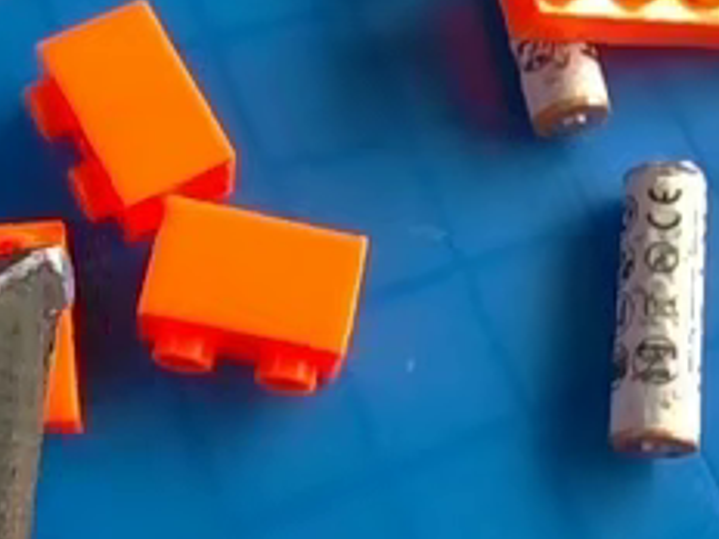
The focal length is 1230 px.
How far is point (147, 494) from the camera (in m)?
0.17
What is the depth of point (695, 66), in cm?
21.4
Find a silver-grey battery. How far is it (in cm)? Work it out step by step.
Position in the image: (565, 85)
Edges: (555, 46), (573, 131)
Size in pixels = sqrt((573 - 555)^2 + (131 - 46)^2) = 87 px
Physical size: about 1.4 cm
Distance = focal length * physical size / size in pixels = 1230 * 1.4 / 87 = 19.8 cm
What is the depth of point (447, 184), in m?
0.20
